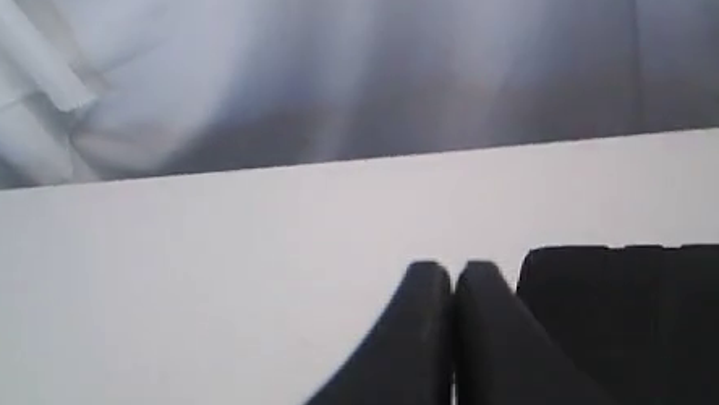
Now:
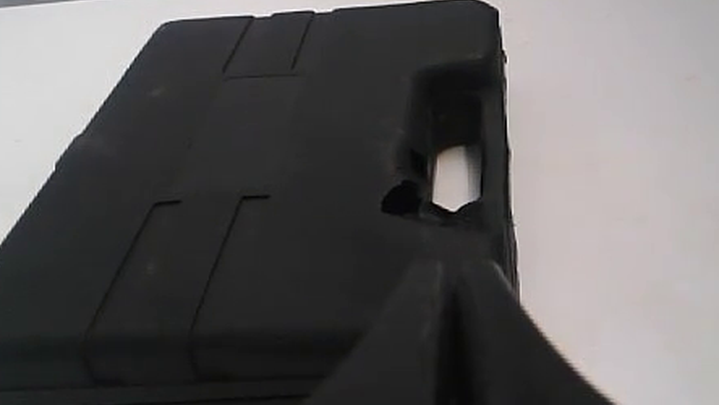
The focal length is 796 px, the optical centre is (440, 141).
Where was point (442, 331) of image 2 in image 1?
on the gripper
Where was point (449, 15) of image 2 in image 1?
out of view
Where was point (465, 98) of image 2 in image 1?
out of view
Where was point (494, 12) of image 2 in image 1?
out of view
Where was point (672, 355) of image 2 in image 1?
out of view
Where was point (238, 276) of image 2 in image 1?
out of view
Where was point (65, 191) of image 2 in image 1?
out of view
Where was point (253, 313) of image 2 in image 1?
out of view
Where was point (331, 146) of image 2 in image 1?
out of view
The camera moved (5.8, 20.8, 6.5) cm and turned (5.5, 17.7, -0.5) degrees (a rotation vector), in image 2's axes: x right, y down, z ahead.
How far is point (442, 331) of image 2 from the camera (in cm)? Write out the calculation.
In image 1: it moves with the camera, so can't triangulate
Estimated depth: about 9.5 cm
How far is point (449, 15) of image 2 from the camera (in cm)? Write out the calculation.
In image 1: out of view, so can't triangulate
Estimated depth: about 47.5 cm
